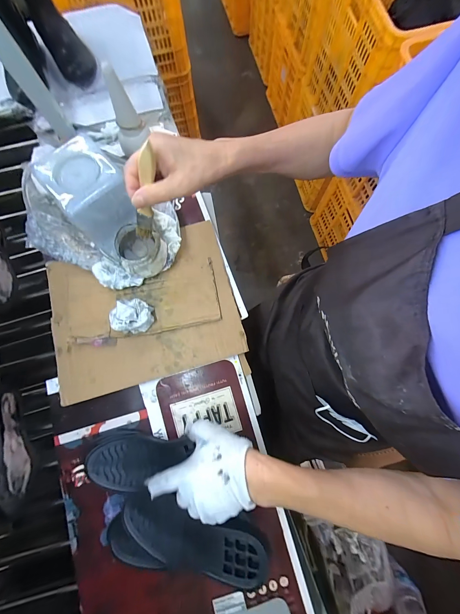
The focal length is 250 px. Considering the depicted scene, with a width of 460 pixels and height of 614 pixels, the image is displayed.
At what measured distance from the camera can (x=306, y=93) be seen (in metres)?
1.04

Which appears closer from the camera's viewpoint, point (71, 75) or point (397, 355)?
point (397, 355)

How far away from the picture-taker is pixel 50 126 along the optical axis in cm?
51.6

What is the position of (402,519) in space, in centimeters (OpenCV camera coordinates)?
(18.1, 22.2, 26.3)

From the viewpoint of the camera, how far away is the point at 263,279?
1311 millimetres

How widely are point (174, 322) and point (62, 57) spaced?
2.045ft

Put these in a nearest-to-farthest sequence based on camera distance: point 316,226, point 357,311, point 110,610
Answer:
point 357,311 < point 110,610 < point 316,226

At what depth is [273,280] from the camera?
1.31m

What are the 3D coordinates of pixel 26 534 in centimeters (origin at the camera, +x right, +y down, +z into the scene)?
(-54.4, 60.7, 67.3)

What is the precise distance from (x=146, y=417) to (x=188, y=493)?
148mm

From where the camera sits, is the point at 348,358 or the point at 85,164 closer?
the point at 348,358

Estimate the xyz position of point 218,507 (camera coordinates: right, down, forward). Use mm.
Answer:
(-13, 233, 293)

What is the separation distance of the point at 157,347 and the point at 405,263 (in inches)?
14.41

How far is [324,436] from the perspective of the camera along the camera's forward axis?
46.8 cm

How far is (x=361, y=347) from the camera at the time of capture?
21.8cm

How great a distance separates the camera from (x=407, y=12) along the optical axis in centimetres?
81.3

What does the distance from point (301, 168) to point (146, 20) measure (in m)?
1.08

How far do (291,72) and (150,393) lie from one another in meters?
1.52

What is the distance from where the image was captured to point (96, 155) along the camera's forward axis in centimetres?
36.0

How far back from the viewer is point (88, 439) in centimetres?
41.3

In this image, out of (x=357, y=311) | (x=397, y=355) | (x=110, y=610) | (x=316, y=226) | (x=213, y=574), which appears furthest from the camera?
(x=316, y=226)

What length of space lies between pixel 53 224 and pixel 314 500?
0.58 meters

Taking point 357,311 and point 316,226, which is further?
point 316,226
